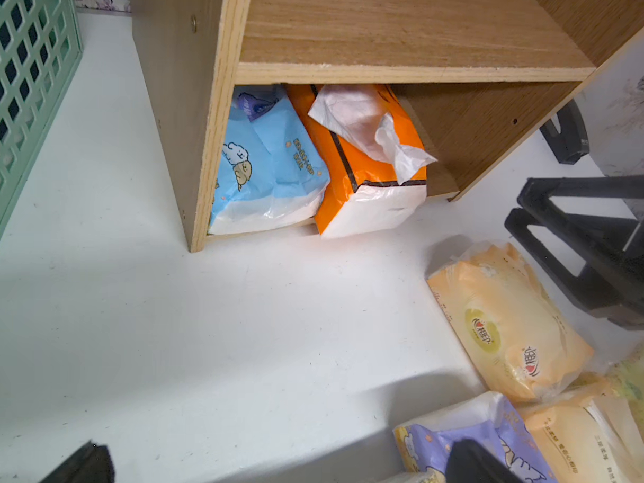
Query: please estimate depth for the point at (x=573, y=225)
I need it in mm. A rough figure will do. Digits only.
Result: 231
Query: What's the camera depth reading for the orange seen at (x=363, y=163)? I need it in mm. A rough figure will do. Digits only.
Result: 287
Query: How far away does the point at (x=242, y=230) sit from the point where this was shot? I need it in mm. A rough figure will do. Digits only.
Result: 286
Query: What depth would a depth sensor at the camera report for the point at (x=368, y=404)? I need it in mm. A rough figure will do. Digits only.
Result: 296
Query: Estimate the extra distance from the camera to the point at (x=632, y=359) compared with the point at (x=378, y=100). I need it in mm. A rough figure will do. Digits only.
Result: 56
